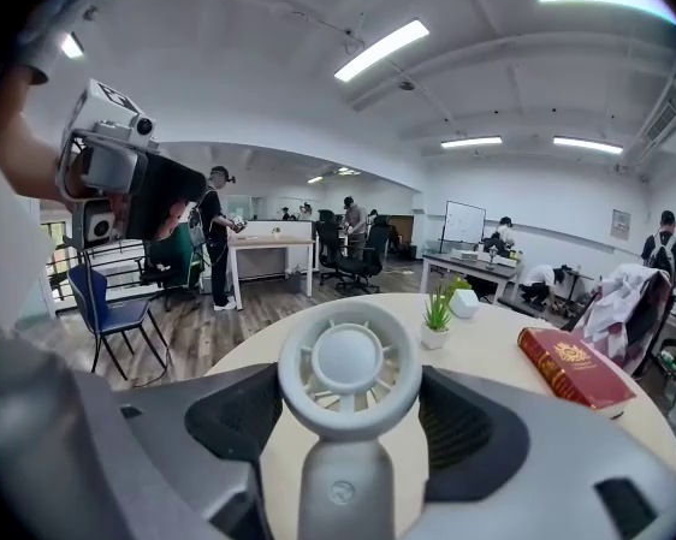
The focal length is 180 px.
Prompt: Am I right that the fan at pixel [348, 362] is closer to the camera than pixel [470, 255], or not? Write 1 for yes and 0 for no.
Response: 1

